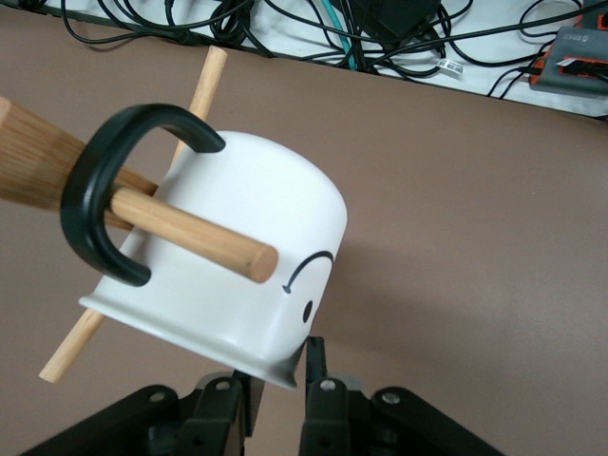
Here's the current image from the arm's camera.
Of the point at (257, 106) and the point at (228, 322), the lower depth value goes to the point at (228, 322).
The Euclidean distance from the point at (257, 106) to the point at (484, 130) measures 28.1cm.
Relative to the camera, the point at (493, 228) sits at a depth of 43.3cm.
The distance between the lens and the point at (496, 399) is 40.6cm.
The point at (484, 130) has a depth from the camera of 45.1cm.
The point at (419, 288) and the point at (485, 175) are 16.0cm apart.
The camera is separated from the point at (419, 288) by 42.5cm.
